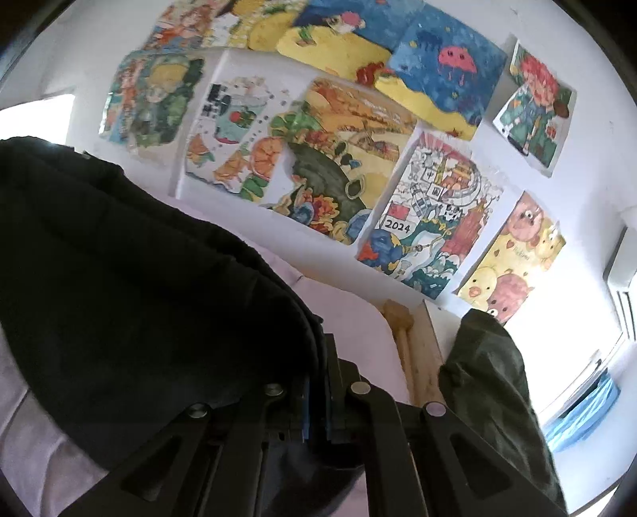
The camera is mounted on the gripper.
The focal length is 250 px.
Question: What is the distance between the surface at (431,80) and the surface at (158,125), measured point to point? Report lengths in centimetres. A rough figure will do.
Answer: 78 cm.

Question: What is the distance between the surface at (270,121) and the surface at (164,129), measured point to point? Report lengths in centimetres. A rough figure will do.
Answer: 36 cm.

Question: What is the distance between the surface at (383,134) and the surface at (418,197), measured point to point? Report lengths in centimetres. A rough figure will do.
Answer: 18 cm.

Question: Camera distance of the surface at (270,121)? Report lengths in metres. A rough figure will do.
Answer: 0.50 m.

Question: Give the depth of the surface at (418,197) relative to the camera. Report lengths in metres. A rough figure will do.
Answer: 0.57 m.

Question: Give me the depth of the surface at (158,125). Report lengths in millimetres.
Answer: 529 mm.

